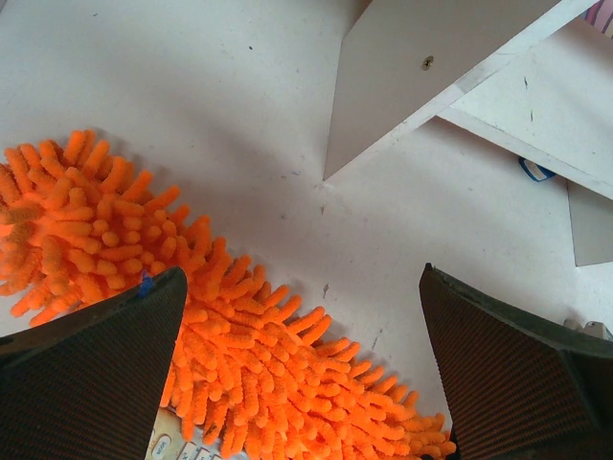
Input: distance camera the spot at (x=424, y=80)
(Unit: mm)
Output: Close to 208 millimeters.
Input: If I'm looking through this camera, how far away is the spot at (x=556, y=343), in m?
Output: It's 0.072 meters away.
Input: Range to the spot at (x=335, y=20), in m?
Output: 0.355 meters or so.
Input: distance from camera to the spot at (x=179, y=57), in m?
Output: Roughly 0.278 meters from the viewpoint.
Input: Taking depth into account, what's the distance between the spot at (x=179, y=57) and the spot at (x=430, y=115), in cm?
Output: Approximately 18.9 centimeters.
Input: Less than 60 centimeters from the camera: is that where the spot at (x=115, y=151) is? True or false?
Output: true
